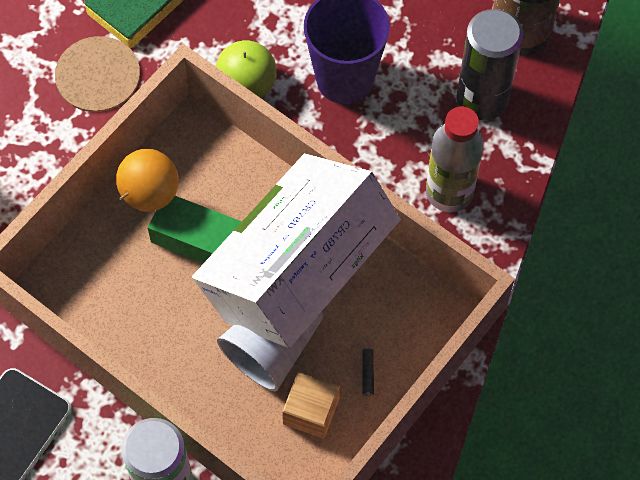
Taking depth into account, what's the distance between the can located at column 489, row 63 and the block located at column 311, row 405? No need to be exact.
Roughly 0.4 m
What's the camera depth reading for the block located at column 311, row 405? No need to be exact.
Roughly 1.5 m
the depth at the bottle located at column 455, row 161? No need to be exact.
Roughly 1.5 m
